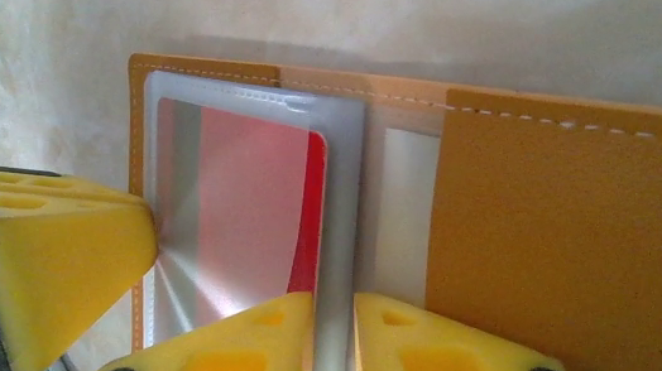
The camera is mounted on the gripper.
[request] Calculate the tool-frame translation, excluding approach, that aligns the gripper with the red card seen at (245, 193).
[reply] left 2.0 cm, up 1.2 cm
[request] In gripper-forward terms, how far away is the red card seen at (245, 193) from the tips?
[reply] 2.4 cm
